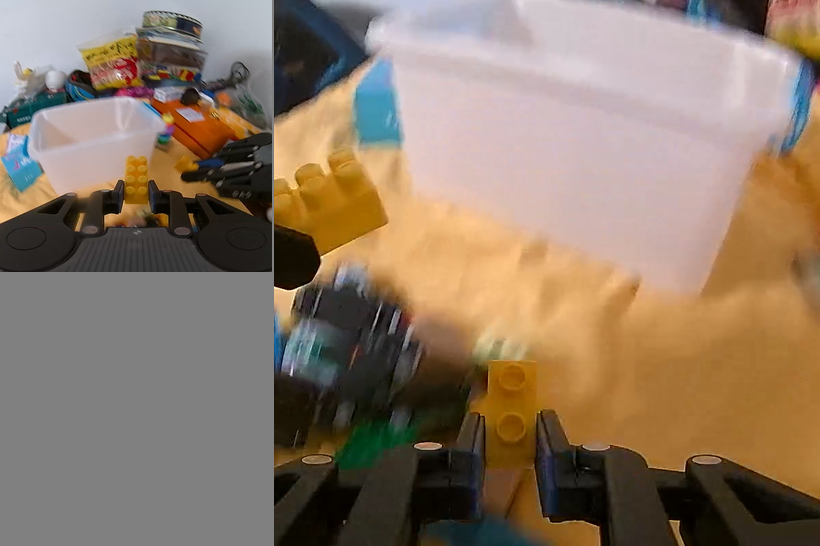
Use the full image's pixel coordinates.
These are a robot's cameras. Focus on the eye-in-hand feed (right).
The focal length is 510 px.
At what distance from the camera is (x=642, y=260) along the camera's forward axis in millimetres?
315

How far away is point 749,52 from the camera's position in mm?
334

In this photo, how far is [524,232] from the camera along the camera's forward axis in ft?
1.151

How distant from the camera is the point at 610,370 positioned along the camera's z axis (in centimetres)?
27.5

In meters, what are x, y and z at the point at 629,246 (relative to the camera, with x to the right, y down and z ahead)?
(0.051, -0.017, 0.313)

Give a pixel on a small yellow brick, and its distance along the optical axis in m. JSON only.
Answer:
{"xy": [510, 409], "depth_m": 0.142}

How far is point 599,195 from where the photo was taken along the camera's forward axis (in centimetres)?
29.9

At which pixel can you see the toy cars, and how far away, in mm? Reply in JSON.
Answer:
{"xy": [351, 352], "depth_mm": 244}

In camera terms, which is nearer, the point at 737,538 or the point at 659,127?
the point at 737,538

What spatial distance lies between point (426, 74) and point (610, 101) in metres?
0.127

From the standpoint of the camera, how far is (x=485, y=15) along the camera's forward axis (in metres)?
0.394

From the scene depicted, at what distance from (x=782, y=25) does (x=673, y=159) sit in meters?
0.411

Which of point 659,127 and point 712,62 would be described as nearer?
point 659,127

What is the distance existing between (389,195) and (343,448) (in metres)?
0.218

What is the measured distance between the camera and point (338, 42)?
0.775m

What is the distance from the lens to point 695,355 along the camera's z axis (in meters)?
0.283

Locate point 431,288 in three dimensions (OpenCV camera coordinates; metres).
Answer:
(-0.072, 0.009, 0.313)

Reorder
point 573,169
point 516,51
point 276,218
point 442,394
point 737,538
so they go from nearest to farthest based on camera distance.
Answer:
point 737,538 → point 276,218 → point 442,394 → point 516,51 → point 573,169

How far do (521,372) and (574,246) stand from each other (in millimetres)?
194
